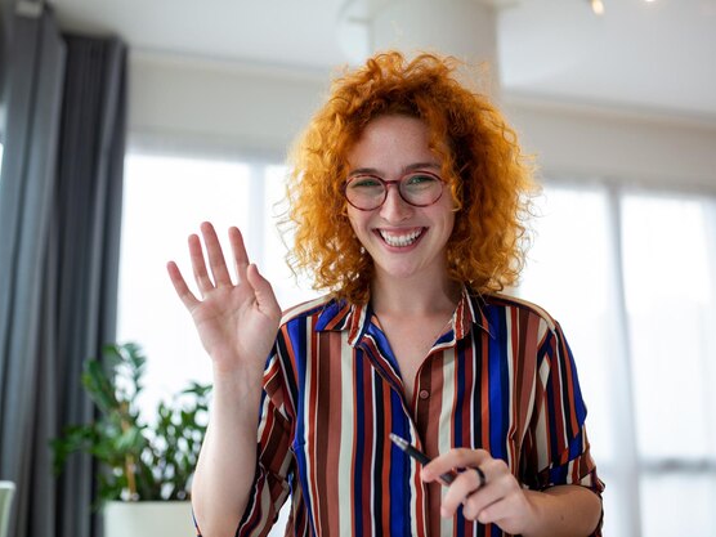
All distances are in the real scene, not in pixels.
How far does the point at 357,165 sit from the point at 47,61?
295cm

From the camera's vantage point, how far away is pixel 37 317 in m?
3.60

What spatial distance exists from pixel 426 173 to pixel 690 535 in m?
4.42

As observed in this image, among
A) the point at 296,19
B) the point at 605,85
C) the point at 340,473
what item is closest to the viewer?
the point at 340,473

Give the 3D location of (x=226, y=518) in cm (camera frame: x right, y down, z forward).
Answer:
(-17, 32, 108)

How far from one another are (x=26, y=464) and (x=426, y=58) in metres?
2.86

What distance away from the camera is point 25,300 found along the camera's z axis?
346cm

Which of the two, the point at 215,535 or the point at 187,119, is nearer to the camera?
the point at 215,535

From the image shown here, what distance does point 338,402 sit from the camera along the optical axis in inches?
44.1

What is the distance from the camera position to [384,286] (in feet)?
4.06

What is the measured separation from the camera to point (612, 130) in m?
5.12

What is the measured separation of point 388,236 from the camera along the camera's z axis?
116 cm

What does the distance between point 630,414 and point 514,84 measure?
1.98 meters

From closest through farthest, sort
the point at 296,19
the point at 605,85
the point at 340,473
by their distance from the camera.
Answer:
the point at 340,473 < the point at 296,19 < the point at 605,85

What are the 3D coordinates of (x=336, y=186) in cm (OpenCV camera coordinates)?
(-3, -12, 121)

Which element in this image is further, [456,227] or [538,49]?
[538,49]

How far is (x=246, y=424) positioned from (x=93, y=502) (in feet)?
9.49

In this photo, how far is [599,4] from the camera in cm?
362

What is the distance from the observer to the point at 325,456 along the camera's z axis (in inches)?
43.0

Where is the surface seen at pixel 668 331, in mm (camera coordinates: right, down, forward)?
(1870, 379, 5006)

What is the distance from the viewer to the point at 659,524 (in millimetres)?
4745

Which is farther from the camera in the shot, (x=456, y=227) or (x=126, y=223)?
(x=126, y=223)

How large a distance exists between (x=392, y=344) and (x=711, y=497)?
14.5 feet
